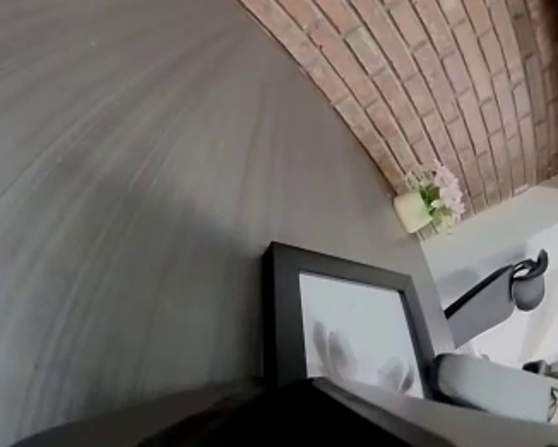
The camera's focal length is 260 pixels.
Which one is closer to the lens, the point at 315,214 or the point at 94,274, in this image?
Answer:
the point at 94,274
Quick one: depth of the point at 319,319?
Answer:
about 0.124 metres
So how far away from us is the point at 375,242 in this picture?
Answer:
about 0.343 metres
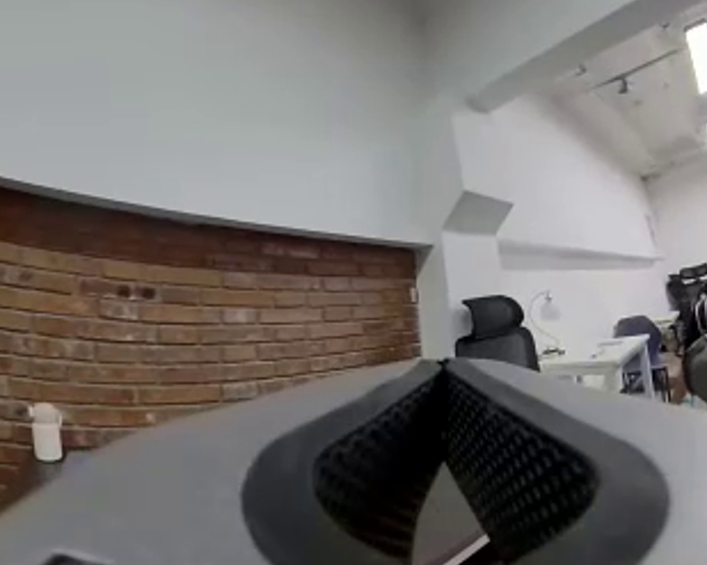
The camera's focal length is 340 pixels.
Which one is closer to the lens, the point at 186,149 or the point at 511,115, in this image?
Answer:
the point at 186,149
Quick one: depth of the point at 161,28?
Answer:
about 0.955 metres
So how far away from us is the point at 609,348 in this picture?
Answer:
about 1.757 metres
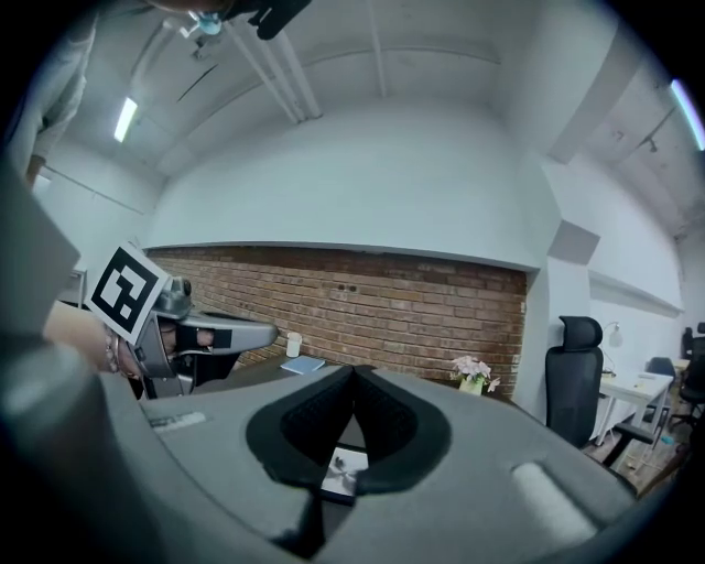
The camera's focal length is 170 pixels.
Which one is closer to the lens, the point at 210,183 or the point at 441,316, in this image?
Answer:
the point at 441,316
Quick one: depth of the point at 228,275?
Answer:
about 1.241 metres
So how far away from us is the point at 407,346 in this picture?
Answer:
about 0.859 metres
